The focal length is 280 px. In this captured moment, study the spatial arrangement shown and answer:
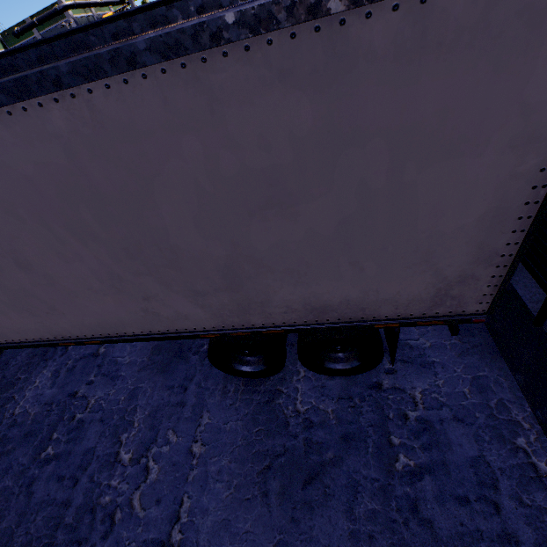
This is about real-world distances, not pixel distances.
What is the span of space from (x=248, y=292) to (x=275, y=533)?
8.47 feet

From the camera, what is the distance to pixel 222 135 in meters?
1.78

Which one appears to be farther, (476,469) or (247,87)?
(476,469)

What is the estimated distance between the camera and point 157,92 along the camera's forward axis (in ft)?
5.38

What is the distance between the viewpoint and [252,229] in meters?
2.27

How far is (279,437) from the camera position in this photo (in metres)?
3.60

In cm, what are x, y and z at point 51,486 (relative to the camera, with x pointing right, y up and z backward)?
(-306, -294, -383)

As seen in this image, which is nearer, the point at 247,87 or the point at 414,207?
the point at 247,87

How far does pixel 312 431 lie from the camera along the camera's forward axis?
3564 millimetres

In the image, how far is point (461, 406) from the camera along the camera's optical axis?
11.1ft

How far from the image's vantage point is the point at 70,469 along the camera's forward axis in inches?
155

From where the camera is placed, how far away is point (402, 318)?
2919 mm

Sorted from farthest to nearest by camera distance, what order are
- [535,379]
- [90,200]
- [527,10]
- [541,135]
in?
[535,379], [90,200], [541,135], [527,10]

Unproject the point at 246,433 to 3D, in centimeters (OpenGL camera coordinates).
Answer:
(-36, -214, -373)

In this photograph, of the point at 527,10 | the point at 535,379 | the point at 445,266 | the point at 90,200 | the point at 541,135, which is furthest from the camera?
the point at 535,379

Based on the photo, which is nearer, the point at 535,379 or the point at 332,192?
the point at 332,192

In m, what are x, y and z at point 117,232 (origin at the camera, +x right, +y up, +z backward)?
(-1.33, 0.35, -2.40)

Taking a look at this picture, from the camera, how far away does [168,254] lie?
2.53 meters

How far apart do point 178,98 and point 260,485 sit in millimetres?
3898

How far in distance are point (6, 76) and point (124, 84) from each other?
72cm

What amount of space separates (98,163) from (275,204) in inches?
49.9

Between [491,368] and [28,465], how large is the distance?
6.63 m

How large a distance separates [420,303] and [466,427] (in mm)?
1729
